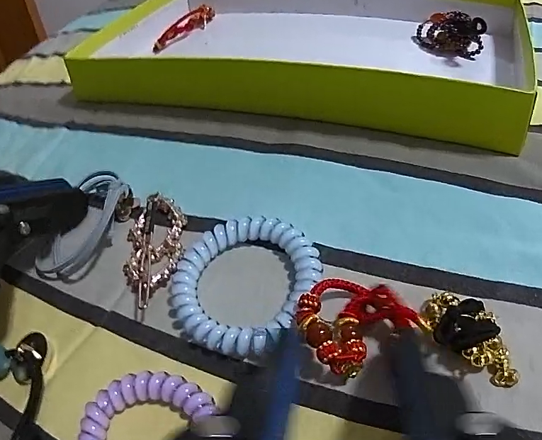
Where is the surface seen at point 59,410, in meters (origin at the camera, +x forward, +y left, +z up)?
(0.127, 0.075, -0.063)

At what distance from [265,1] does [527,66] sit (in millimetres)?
219

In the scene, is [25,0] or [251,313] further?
[25,0]

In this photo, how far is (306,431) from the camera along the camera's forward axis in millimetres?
113

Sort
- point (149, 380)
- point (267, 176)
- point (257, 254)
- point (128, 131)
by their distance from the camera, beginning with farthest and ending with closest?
point (128, 131)
point (267, 176)
point (257, 254)
point (149, 380)

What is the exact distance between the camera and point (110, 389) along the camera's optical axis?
0.124 m

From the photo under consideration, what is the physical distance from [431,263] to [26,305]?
0.535ft

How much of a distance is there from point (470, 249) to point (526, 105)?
68mm

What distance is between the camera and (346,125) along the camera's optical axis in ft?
0.664

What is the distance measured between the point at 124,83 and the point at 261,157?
109 millimetres

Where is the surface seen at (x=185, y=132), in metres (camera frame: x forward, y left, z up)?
(0.222, 0.045, 0.045)

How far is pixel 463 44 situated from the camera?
0.234 m

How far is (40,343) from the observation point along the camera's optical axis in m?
0.144

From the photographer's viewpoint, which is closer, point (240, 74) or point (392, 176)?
point (392, 176)

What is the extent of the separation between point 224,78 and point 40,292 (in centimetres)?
13.2

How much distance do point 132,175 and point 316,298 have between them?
119mm

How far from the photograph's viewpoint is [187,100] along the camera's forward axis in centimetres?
23.2

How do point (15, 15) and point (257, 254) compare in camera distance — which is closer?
point (257, 254)

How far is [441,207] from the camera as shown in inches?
6.28

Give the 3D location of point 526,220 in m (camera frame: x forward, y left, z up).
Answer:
(0.147, -0.097, 0.001)

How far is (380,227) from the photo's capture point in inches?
6.24

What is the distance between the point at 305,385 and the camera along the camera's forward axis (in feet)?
0.404

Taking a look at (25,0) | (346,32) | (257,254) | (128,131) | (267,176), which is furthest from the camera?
(25,0)
